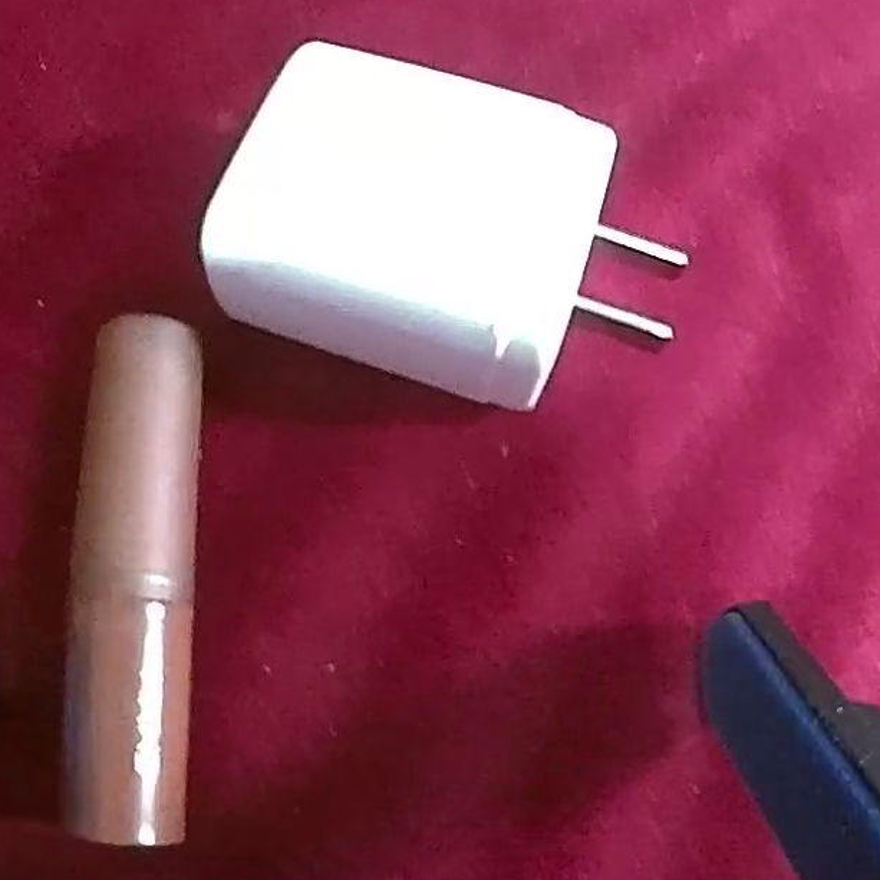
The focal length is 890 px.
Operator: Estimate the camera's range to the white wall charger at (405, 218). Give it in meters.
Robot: 0.12 m or so.
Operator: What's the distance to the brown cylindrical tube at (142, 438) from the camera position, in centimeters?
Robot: About 12 cm from the camera.
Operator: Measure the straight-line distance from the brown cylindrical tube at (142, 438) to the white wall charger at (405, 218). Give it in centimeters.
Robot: Roughly 5 cm in a straight line.
